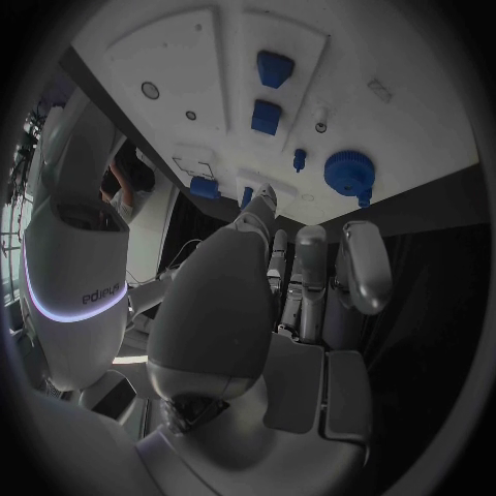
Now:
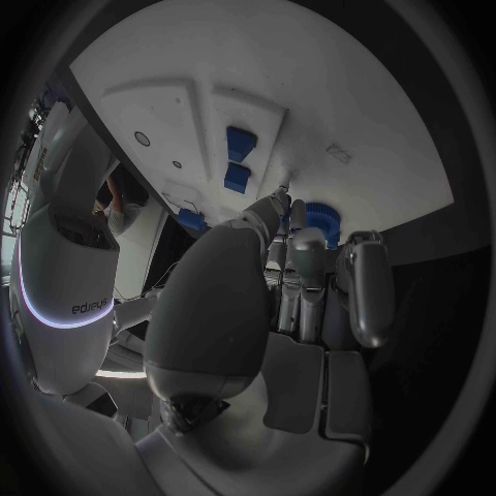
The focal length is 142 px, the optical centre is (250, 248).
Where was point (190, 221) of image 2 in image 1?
[204, 190]
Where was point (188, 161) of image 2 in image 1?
[204, 109]
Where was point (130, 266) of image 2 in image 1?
[142, 251]
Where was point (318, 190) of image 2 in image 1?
[355, 135]
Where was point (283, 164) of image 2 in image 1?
[319, 102]
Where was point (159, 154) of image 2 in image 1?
[170, 106]
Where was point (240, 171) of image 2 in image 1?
[269, 109]
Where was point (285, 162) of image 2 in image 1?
[321, 100]
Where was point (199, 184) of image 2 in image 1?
[216, 140]
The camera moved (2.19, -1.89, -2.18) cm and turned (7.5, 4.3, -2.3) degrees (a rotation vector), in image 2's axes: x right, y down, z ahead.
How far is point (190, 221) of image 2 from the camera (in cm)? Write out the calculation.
Match in image 1: (204, 190)
Lens distortion: too large to triangulate
Depth ≈ 31.6 cm
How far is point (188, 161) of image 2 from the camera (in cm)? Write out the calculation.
Match in image 1: (204, 109)
Lens distortion: too large to triangulate
Depth ≈ 14.4 cm
